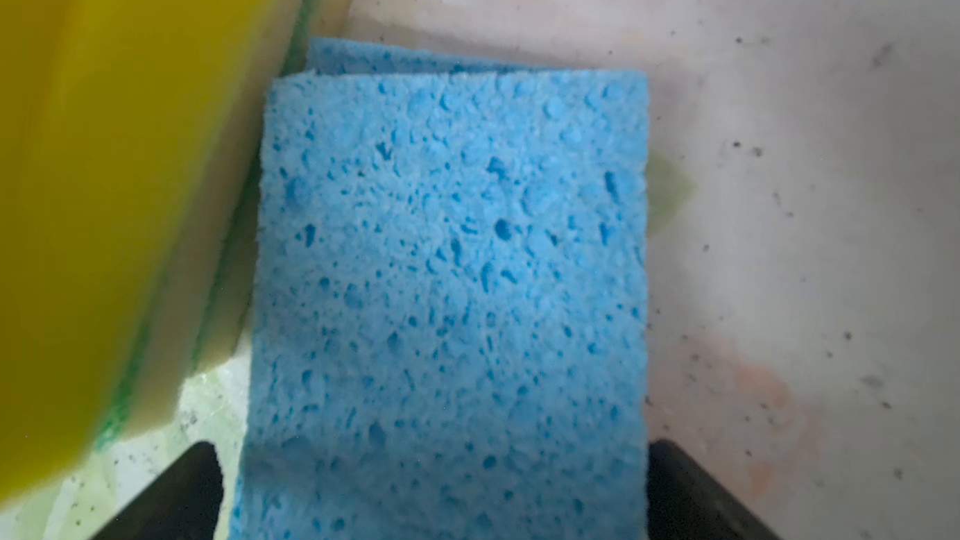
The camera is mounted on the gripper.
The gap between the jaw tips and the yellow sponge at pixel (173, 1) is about 8.8 centimetres.
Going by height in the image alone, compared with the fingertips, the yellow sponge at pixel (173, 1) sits higher.
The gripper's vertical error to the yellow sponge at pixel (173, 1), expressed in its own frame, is 8.2 centimetres up.
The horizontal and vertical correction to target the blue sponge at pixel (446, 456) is 0.4 centimetres right and 0.9 centimetres up.
